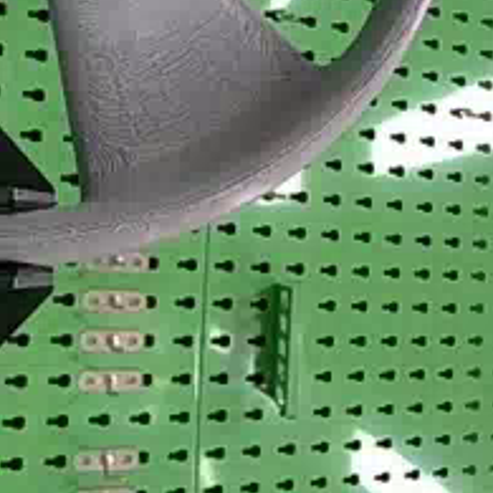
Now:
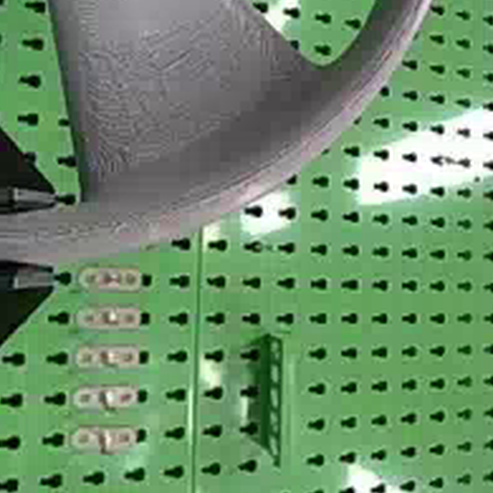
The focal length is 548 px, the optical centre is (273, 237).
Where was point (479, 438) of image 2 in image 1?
[487, 397]
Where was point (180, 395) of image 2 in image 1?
[187, 341]
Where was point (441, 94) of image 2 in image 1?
[463, 44]
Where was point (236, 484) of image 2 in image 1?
[242, 431]
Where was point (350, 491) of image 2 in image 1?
[355, 444]
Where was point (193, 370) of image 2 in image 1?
[201, 319]
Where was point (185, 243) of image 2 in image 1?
hidden
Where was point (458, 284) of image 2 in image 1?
[473, 241]
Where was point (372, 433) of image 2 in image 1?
[380, 387]
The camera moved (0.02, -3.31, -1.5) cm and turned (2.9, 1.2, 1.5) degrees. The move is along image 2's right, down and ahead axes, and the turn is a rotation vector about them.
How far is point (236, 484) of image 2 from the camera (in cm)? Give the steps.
Match in image 1: (242, 431)
Lens distortion: small
Without the rotation = (242, 431) rotated by (-2.9, -1.2, -1.5) degrees = (235, 464)
Parallax in y = 464 − 484 = -20 px
Pixels from centre = 464 − 237 = 227 px
Depth = (focal length × move down − pixels from centre × move ahead) / parallax = (548 × (-3.31) − 227 × (-1.5)) / (-20) = (-1813.88 − (-340.5)) / (-20) = -1473.38 / (-20) = 73.7 cm
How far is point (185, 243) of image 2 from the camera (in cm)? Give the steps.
Match in image 1: hidden, so can't triangulate
Estimated depth ≈ 73.4 cm
